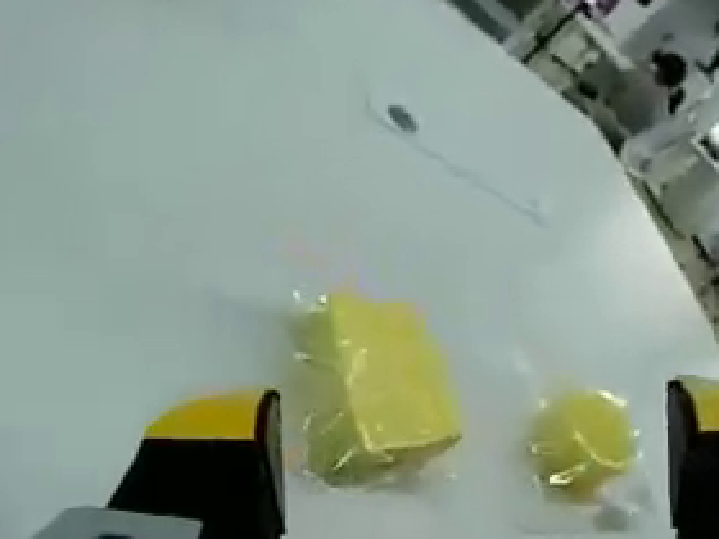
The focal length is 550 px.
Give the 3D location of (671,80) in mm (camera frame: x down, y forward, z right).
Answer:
(-1054, 2655, 1810)

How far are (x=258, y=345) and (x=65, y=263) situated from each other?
11.0 centimetres

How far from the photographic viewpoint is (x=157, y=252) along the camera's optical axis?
285 mm

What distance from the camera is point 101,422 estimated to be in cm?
21.4

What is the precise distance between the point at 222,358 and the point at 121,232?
3.28 inches

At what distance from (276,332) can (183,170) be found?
11.5cm

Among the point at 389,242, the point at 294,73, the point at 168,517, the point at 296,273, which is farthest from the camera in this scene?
the point at 294,73

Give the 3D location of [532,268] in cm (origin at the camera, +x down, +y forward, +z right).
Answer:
(0.2, 54.9, 17.9)

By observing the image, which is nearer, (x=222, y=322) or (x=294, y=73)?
(x=222, y=322)

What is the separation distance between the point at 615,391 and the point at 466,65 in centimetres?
57.7

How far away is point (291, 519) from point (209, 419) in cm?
16.9

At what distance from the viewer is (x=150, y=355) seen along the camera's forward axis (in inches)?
9.79

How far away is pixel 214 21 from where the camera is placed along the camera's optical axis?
43.8 centimetres

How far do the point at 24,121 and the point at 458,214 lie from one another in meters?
0.39

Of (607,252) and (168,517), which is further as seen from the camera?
(607,252)

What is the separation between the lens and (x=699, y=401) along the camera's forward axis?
89 millimetres

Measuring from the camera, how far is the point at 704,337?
30.58 inches

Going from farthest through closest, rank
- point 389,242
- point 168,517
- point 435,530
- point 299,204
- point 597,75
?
point 597,75 → point 389,242 → point 299,204 → point 435,530 → point 168,517

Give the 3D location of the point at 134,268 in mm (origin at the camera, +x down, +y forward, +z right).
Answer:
(5, 269, -118)

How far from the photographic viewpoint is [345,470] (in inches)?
10.53

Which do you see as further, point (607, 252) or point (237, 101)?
point (607, 252)

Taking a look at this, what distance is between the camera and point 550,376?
445 millimetres

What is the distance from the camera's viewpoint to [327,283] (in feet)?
1.17
